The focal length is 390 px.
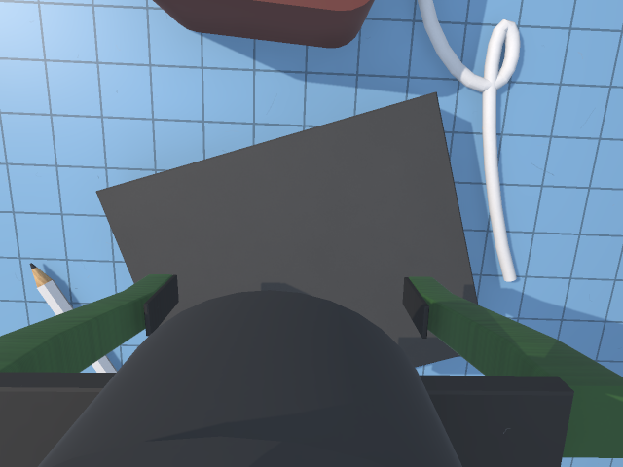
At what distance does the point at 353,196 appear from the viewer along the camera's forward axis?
0.620 ft

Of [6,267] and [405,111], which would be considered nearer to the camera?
[405,111]

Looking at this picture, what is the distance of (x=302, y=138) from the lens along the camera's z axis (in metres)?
0.183

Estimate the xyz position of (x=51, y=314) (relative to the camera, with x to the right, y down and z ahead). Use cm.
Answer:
(-15.6, 4.9, 23.7)

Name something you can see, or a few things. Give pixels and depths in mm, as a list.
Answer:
- box (310, 220): 192 mm

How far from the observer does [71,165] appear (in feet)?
0.709

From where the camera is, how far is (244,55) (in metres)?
0.204

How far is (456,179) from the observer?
0.220 m

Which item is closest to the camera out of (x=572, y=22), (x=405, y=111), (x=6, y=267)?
(x=405, y=111)

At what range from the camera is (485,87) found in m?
0.202

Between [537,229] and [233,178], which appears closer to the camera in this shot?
[233,178]

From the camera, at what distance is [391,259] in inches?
7.75

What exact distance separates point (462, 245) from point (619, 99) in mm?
119

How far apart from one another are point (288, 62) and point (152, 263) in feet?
0.406

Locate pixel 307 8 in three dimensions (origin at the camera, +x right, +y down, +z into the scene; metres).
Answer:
(-0.002, -0.082, 0.144)

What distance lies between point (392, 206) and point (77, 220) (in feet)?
0.574

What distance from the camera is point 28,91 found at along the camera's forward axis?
8.15 inches

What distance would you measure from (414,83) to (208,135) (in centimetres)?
11.3
